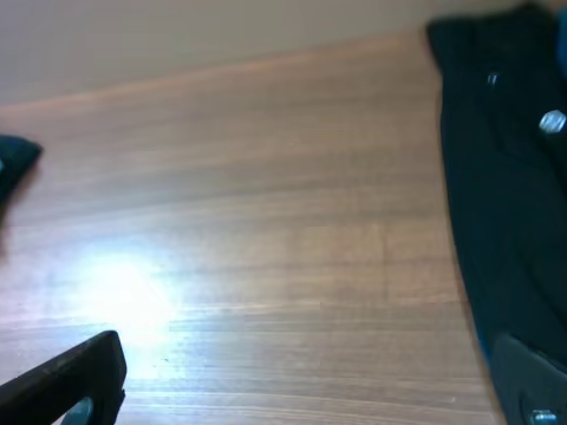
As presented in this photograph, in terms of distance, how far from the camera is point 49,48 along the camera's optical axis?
23.09 inches

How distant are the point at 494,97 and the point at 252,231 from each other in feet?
1.105

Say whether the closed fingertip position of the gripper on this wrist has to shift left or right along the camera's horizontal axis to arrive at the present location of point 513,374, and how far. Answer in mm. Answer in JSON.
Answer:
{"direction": "right", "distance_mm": 44}

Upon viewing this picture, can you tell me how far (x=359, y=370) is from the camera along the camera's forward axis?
1.279ft

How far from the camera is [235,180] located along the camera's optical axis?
51.8 cm

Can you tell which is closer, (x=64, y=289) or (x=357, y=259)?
(x=357, y=259)

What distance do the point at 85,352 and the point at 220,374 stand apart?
0.378 m

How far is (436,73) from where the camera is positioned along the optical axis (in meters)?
0.498

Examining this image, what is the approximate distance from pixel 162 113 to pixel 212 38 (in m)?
0.135

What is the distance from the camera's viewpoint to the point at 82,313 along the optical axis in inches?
19.83

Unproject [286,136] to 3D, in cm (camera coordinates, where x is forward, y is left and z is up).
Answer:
(52.3, -0.5, 10.4)

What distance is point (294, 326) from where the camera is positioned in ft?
1.393

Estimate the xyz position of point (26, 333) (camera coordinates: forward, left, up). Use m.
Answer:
(0.514, 0.325, -0.154)

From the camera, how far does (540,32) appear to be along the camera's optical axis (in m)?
0.446

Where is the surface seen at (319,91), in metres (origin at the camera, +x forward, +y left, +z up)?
(0.538, -0.052, 0.171)

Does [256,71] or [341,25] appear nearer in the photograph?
[341,25]

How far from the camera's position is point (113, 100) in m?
0.638

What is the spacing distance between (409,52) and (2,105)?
689 millimetres

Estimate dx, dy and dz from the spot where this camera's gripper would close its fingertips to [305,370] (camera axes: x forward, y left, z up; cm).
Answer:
(31.0, -1.6, -13.2)

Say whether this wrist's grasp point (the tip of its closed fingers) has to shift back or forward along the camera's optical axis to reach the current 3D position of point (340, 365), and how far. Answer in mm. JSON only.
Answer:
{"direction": "forward", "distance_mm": 302}

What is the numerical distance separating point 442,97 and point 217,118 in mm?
312

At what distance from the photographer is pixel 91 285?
51.6cm

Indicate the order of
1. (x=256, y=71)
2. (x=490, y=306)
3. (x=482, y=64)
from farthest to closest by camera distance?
(x=256, y=71), (x=482, y=64), (x=490, y=306)

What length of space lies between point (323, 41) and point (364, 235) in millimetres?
304

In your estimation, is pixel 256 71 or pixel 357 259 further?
pixel 256 71

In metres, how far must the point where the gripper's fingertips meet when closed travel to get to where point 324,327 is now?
0.336

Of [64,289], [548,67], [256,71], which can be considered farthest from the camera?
[256,71]
